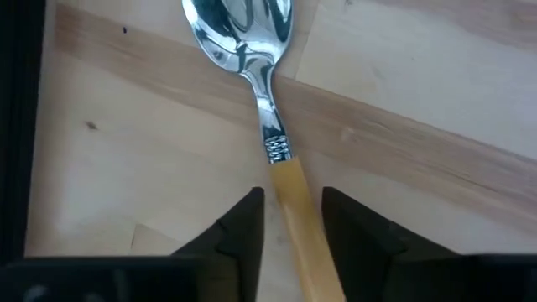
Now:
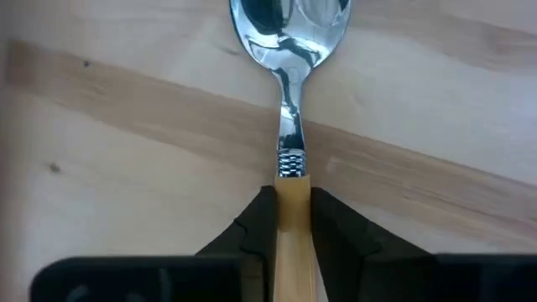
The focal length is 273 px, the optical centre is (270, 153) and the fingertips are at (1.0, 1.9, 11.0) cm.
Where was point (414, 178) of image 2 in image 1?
[427, 151]
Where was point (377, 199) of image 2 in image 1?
[391, 170]
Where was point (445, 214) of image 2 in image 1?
[459, 188]
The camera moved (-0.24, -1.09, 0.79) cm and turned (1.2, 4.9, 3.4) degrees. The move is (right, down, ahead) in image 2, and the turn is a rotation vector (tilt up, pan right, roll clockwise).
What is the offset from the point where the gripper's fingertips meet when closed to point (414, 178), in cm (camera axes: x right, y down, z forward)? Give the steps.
In image 1: (427, 151)
Lens distortion: small
With the camera's turn undone = (427, 151) rotated by (-1.2, -4.9, -3.4) degrees = (397, 148)
Disparity in y = 148 - 178 = -30 px
Pixels from centre = 148 - 153 = -5 px
Depth = (focal length × move down - pixels from centre × move ahead) / disparity = (273 × (-1.09) - (-5) × 0.79) / (-30) = (-297.57 - (-3.95)) / (-30) = -293.62 / (-30) = 9.8 cm
Right of the camera = (x - centre x) × depth / focal length = (414 - 270) × 9.8 / 273 = 5.2 cm
Down from the camera = (y - centre y) × depth / focal length = (178 - 153) × 9.8 / 273 = 0.9 cm
Offset = (right, down, depth) - fingertips = (5.2, 0.9, 9.8) - (1.0, 1.9, 11.0) = (4.2, -1.0, -1.2) cm
Is that point where the fingertips would close? maybe
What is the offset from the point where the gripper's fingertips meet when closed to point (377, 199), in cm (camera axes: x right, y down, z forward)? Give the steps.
In image 1: (391, 170)
Lens distortion: small
With the camera's turn undone = (391, 170) rotated by (-1.2, -4.9, -3.4) degrees = (365, 169)
Disparity in y = 169 - 199 = -30 px
Pixels from centre = 169 - 153 = 16 px
Depth = (focal length × move down - pixels from centre × move ahead) / disparity = (273 × (-1.09) - 16 × 0.79) / (-30) = (-297.57 - 12.64) / (-30) = -310.21 / (-30) = 10.3 cm
Right of the camera = (x - centre x) × depth / focal length = (377 - 270) × 10.3 / 273 = 4.0 cm
Down from the camera = (y - centre y) × depth / focal length = (199 - 153) × 10.3 / 273 = 1.7 cm
Offset = (right, down, depth) - fingertips = (4.0, 1.7, 10.3) - (1.0, 1.9, 11.0) = (3.0, -0.2, -0.7) cm
Is that point where the fingertips would close? maybe
